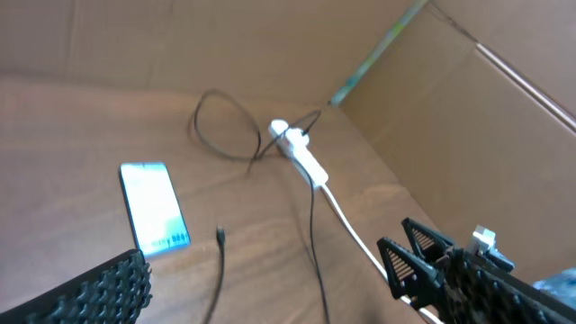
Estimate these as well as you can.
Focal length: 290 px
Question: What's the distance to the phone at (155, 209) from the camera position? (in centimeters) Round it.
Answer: 45 cm

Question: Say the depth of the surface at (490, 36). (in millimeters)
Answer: 816 mm

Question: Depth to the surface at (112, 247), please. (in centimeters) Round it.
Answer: 39 cm

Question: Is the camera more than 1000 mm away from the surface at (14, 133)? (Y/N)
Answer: N

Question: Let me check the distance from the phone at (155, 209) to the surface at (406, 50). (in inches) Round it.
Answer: 36 in

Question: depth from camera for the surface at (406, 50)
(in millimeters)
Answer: 974 mm

